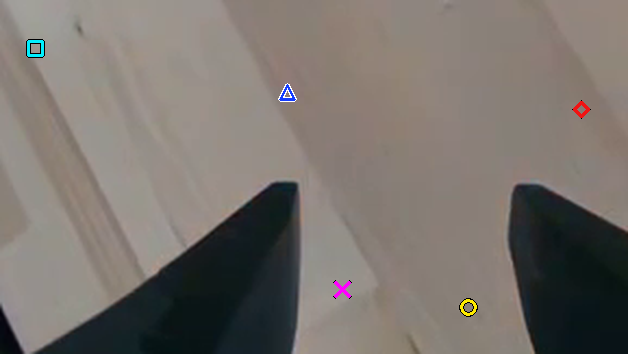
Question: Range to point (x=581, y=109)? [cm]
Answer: 19.9 cm.

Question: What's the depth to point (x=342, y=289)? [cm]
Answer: Somewhere near 25.2 cm.

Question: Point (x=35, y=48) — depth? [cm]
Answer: I'd estimate 29.7 cm.

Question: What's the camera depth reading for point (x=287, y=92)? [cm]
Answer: Around 24.4 cm.

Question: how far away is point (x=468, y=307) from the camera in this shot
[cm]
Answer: 23.0 cm.

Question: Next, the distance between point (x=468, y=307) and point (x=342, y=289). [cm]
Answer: It comes to 4.5 cm.

